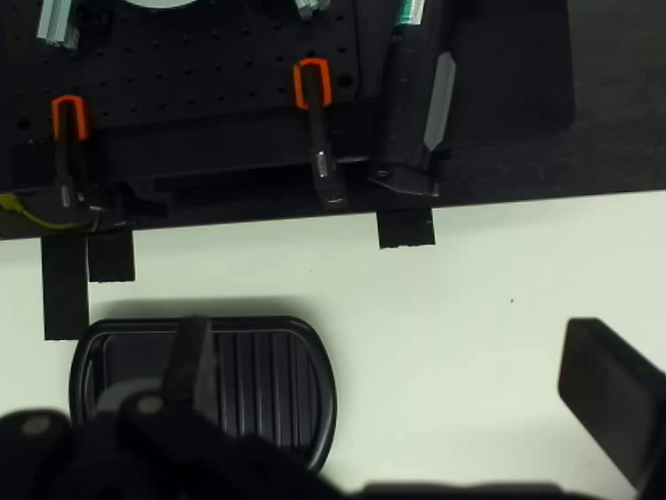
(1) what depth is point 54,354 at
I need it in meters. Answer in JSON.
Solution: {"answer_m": 0.636}
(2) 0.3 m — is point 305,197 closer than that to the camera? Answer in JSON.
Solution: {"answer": false}
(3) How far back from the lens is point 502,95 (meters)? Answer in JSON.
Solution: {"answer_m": 0.522}
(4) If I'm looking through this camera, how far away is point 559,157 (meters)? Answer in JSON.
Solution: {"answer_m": 1.352}
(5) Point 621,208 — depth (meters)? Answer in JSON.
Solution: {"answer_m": 0.594}
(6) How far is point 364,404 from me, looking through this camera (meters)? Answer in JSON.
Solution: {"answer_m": 0.613}
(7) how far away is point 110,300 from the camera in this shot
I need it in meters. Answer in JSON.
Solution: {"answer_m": 0.630}
